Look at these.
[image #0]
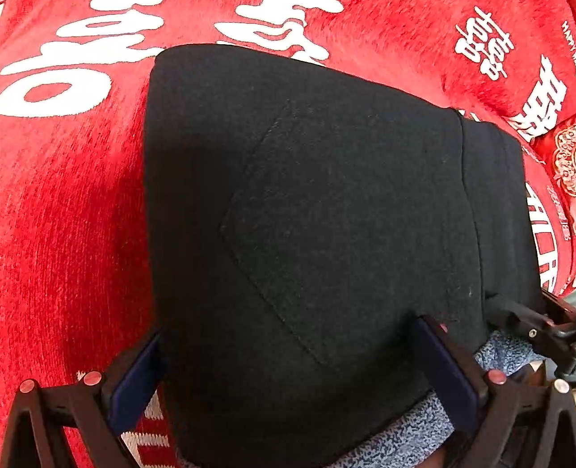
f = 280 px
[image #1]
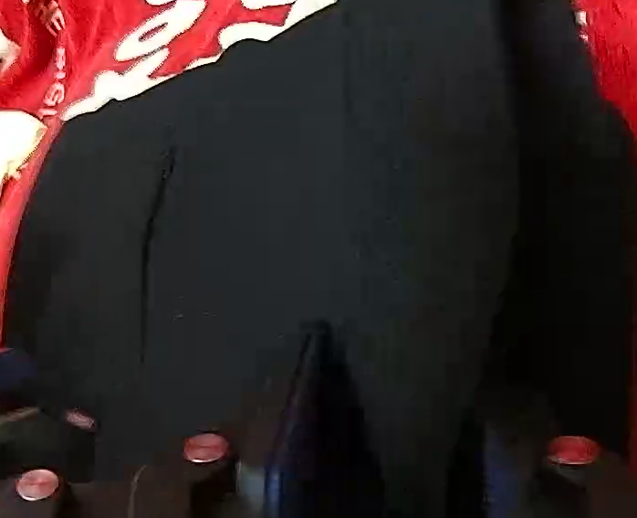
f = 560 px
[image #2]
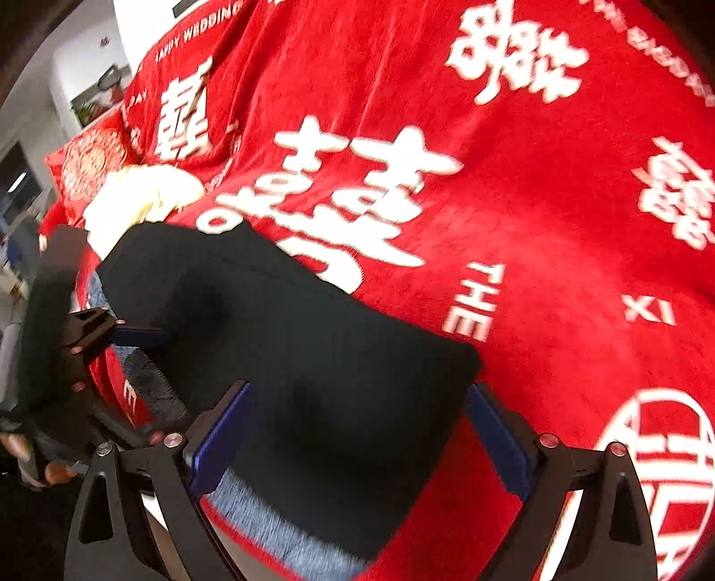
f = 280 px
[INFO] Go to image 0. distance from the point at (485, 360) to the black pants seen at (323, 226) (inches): 5.2
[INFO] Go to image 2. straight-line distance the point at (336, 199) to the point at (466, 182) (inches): 6.8
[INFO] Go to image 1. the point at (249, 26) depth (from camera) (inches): 13.4
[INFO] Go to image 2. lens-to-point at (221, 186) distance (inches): 18.9
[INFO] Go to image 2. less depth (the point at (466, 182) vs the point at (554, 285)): point at (554, 285)
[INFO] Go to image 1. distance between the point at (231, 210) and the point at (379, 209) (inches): 2.3
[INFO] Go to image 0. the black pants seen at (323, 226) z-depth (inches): 4.0
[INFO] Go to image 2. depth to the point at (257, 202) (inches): 14.8
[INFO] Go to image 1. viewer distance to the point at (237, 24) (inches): 14.0
